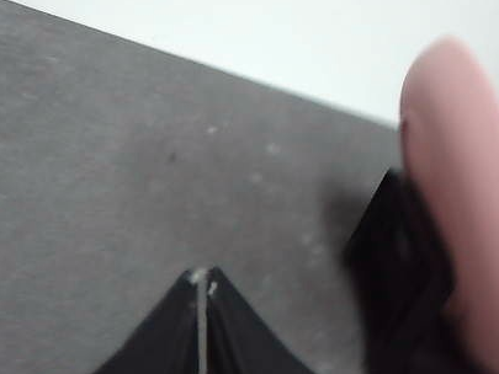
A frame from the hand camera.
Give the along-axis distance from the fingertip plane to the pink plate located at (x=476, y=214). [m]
Approx. 0.126 meters.
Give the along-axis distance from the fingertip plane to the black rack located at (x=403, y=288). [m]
Approx. 0.174 meters.
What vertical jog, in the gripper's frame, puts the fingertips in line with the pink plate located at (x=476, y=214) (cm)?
Down 4.5 centimeters.
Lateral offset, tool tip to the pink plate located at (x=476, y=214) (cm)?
Right 12.4 centimeters.
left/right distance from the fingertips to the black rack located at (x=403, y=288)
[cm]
Right 11.6 centimeters.
